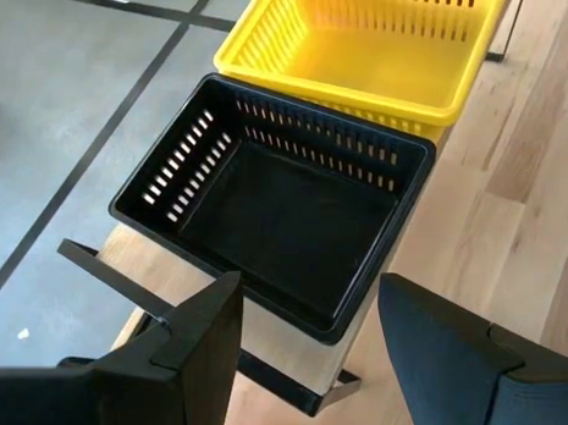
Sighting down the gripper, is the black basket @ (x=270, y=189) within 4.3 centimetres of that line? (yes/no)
Yes.
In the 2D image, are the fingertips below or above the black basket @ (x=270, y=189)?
In the 2D image, the fingertips are below the black basket @ (x=270, y=189).
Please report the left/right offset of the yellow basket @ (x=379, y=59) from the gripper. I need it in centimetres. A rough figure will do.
6 centimetres right to line up with the yellow basket @ (x=379, y=59).
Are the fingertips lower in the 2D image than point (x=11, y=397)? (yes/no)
No.
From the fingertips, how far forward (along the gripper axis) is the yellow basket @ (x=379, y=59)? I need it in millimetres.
228 millimetres more.
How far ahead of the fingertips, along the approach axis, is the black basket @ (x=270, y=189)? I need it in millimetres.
Roughly 161 millimetres ahead of the tips.
